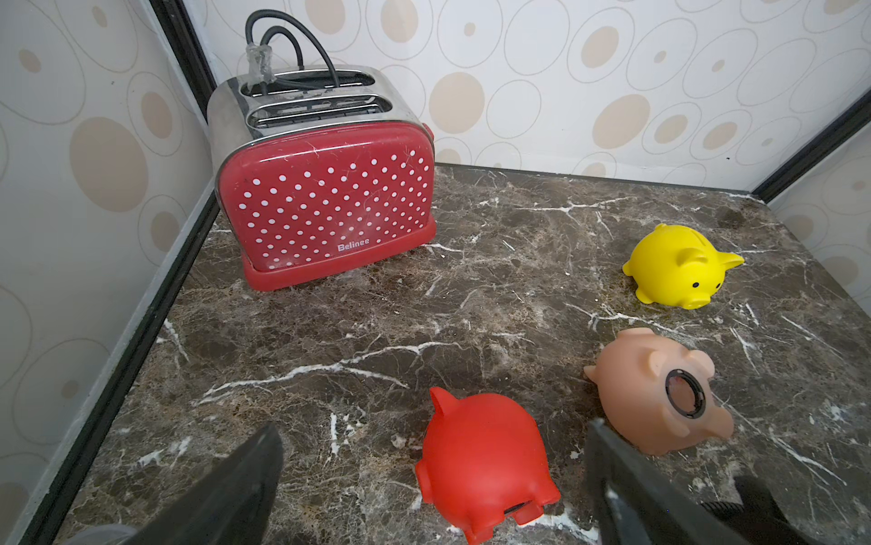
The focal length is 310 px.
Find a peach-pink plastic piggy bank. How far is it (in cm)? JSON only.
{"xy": [651, 377], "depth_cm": 30.3}
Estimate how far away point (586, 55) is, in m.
0.523
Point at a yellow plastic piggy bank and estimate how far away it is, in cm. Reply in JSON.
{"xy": [676, 265], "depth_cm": 42.1}
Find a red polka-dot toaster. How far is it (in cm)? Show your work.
Position in the image: (322, 154)
Edges: (215, 188), (433, 162)
Size in the image = sqrt((433 - 215)**2 + (188 - 162)**2) = 220 px
Real size ~ 23.4 cm
Distance = focal length * real size / size in the image = 310 * 23.4 / 220 = 33.0 cm
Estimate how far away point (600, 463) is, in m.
0.086
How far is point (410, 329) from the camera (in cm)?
41.3
